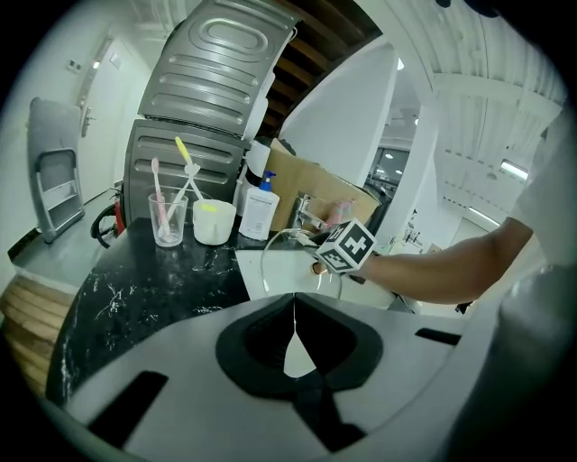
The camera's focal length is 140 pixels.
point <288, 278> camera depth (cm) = 36.0
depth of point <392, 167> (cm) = 448.5
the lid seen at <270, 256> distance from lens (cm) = 39.0
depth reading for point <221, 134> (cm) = 47.3
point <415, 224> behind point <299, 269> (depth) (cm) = 319.2
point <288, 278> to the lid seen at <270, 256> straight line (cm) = 8.2
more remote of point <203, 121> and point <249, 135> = point <249, 135>
